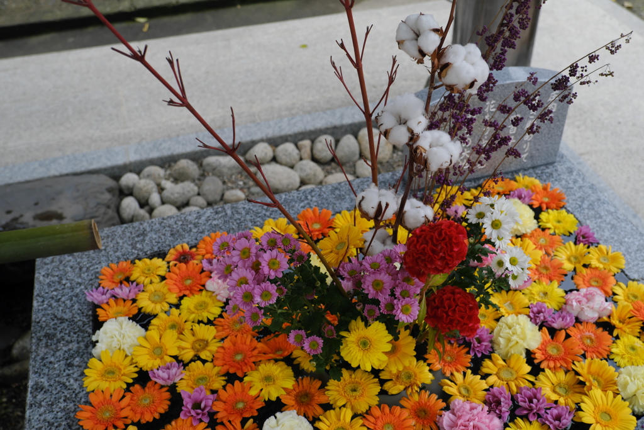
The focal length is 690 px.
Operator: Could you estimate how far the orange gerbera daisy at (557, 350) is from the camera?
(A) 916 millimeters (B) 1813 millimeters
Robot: A
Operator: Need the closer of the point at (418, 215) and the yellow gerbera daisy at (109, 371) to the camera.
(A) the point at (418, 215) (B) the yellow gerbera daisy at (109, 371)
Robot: A
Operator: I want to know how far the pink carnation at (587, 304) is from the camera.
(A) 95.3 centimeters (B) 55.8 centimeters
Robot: A
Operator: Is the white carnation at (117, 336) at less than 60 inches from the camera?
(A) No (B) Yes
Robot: B
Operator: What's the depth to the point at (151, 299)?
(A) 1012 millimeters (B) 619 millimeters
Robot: A
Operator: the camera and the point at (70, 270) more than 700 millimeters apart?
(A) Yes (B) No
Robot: A
